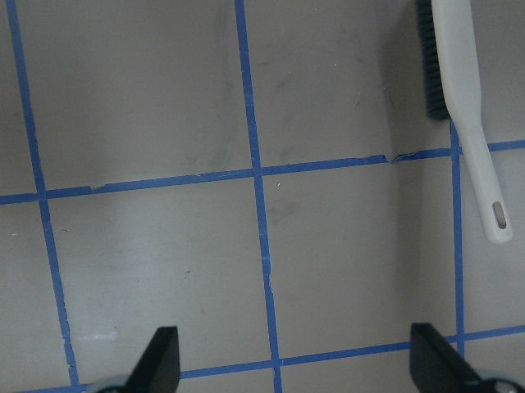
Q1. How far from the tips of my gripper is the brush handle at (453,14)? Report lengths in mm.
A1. 373 millimetres

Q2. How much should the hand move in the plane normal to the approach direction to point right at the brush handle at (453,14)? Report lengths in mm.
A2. 178 millimetres to the right; 222 millimetres up

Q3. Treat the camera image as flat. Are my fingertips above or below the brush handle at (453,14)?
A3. below

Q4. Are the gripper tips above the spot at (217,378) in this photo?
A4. yes

